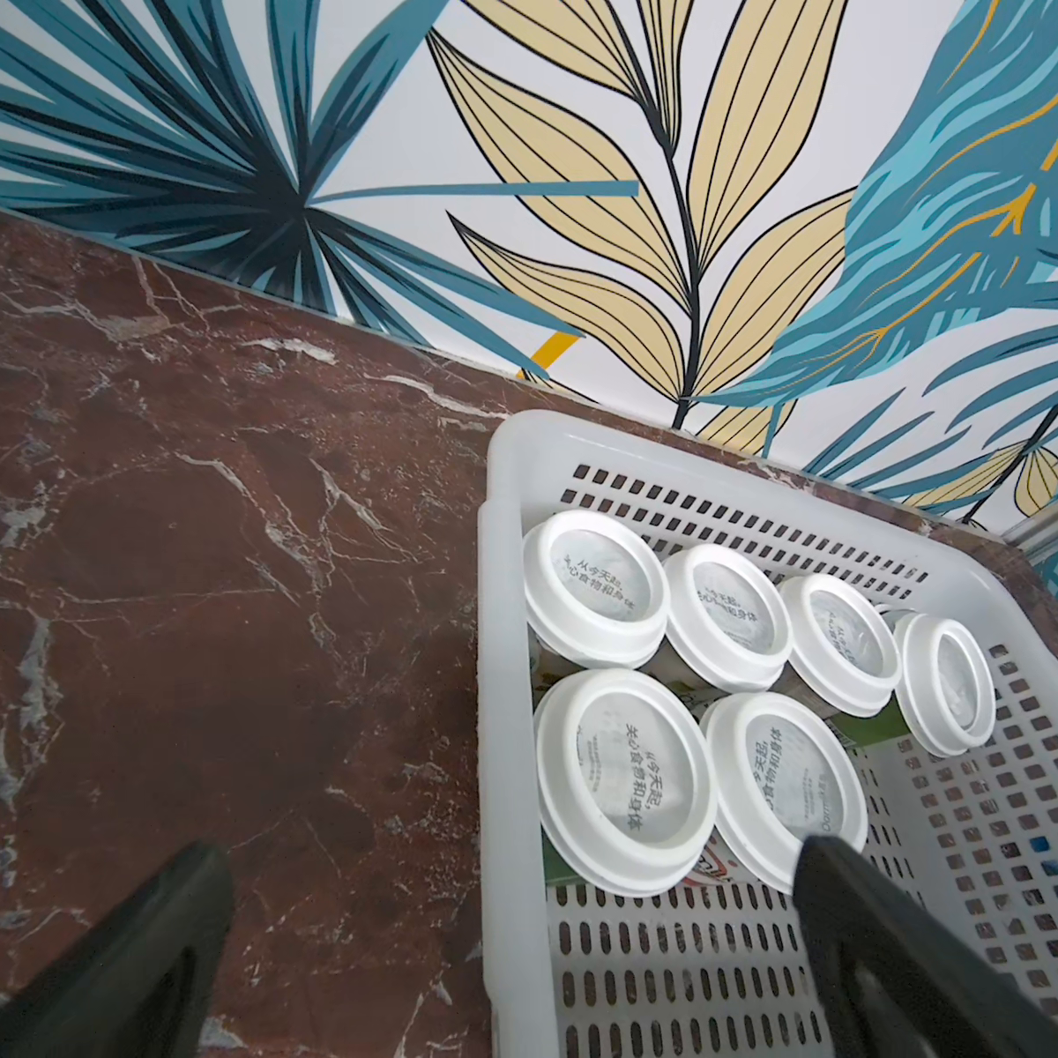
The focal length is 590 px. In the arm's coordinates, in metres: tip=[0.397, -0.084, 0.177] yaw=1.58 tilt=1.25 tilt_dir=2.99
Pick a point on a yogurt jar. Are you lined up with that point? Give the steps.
Yogurt jar: at (628, 795)
Spot straight below the gripper: (305, 996)
Offset right in the image ≈ 0.086 m
Offset up in the image ≈ 0.050 m
Image right, in the arm's axes = (cos(yaw), sin(yaw)) = (cos(1.58), sin(1.58)) = (-0.009, 1.000)
Image up, in the arm's axes = (-sin(yaw), cos(yaw)) = (-1.000, -0.009)
Move = offset right × image right + offset up × image up = 0.086 × (-0.009, 1.000) + 0.050 × (-1.000, -0.009) = (-0.051, 0.086) m
Target = tip + move = (0.397, -0.084) + (-0.051, 0.086) = (0.346, 0.002) m
Length of the move = √((-0.051)² + 0.086²) = 0.100 m
Lined up (within 0.02 m)? 0.100 ≥ 0.02, so no
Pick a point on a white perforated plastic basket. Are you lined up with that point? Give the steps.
White perforated plastic basket: at (1021, 839)
Spot straight below the gripper: (305, 996)
Offset right in the image ≈ 0.350 m
Offset up in the image ≈ 0.071 m
Image right, in the arm's axes = (cos(yaw), sin(yaw)) = (cos(1.58), sin(1.58)) = (-0.009, 1.000)
Image up, in the arm's axes = (-sin(yaw), cos(yaw)) = (-1.000, -0.009)
Move = offset right × image right + offset up × image up = 0.350 × (-0.009, 1.000) + 0.071 × (-1.000, -0.009) = (-0.074, 0.349) m
Target = tip + move = (0.397, -0.084) + (-0.074, 0.349) = (0.323, 0.265) m
Length of the move = √((-0.074)² + 0.349²) = 0.357 m
Lined up (within 0.02 m)? 0.357 ≥ 0.02, so no
